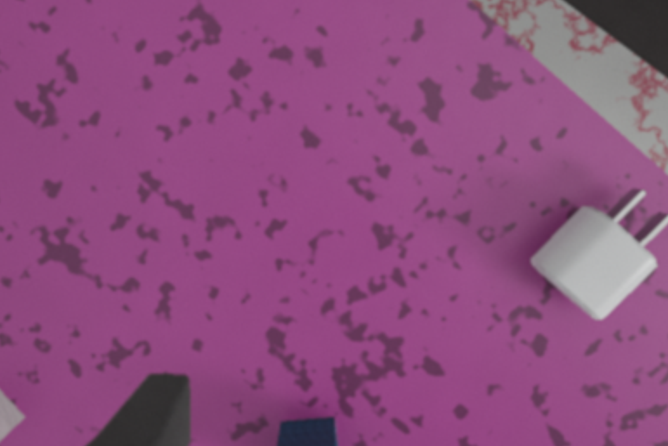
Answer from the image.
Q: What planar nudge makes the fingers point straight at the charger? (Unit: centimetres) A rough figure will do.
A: 7 cm to the right and 1 cm up, roughly.
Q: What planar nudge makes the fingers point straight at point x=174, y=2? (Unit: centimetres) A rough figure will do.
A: 7 cm to the left and 9 cm up, roughly.
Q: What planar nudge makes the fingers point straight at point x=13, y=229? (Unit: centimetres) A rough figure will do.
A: 14 cm to the left and 1 cm up, roughly.
